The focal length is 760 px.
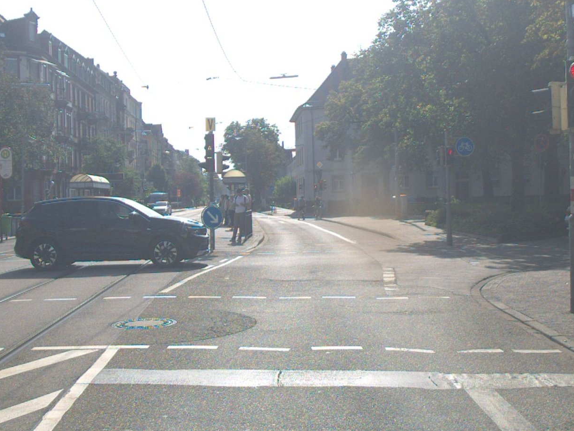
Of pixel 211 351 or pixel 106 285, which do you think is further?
pixel 106 285

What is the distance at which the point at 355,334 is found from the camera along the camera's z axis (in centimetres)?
844

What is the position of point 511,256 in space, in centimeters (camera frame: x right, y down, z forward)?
(535, 93, 1822)

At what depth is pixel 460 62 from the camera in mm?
31536

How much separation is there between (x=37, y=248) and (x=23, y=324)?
798 cm

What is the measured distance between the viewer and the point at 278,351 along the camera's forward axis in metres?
7.45

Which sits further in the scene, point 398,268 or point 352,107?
point 352,107

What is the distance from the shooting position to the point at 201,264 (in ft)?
58.4

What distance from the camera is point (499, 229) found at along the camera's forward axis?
2573 centimetres

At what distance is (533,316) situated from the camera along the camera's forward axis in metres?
9.58

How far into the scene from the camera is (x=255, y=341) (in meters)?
8.05

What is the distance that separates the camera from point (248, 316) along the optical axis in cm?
983

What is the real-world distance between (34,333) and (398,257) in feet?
38.6

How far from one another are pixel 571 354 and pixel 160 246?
11.0 meters

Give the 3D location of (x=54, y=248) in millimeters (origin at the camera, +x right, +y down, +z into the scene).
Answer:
(-5219, 697, 17096)

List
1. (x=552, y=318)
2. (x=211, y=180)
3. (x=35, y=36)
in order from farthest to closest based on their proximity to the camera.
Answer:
(x=35, y=36)
(x=211, y=180)
(x=552, y=318)

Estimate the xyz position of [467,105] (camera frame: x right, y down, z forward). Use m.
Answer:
(6.93, -4.04, 29.16)

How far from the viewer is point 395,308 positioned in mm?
10369

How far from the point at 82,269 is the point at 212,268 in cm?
308

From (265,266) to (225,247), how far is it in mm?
6536

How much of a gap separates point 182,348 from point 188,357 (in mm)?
475

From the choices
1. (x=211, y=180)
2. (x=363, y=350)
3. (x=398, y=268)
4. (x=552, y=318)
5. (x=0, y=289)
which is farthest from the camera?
(x=211, y=180)

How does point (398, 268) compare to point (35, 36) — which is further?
point (35, 36)
